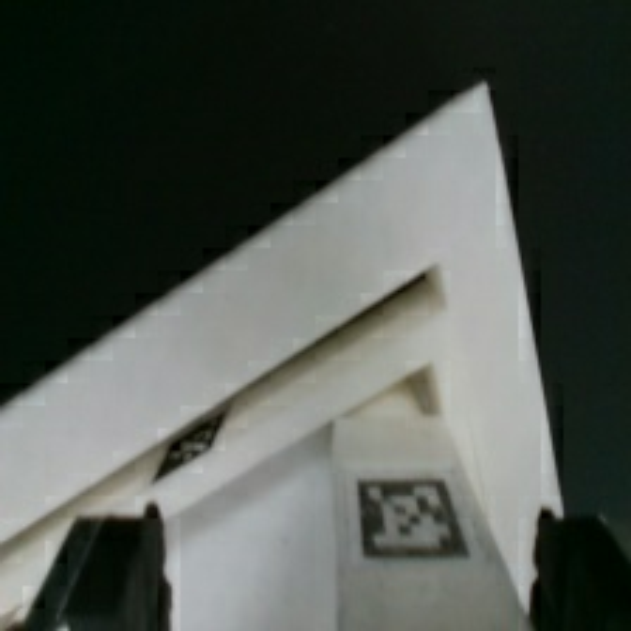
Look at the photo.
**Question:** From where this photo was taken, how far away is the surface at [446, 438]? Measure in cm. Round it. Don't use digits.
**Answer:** eleven centimetres

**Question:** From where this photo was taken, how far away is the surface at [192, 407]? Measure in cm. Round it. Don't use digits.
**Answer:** twelve centimetres

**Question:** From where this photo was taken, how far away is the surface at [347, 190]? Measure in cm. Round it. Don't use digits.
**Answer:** twelve centimetres

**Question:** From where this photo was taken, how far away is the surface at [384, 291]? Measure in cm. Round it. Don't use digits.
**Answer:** twelve centimetres

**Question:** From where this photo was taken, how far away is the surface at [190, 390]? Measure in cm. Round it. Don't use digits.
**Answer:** twelve centimetres

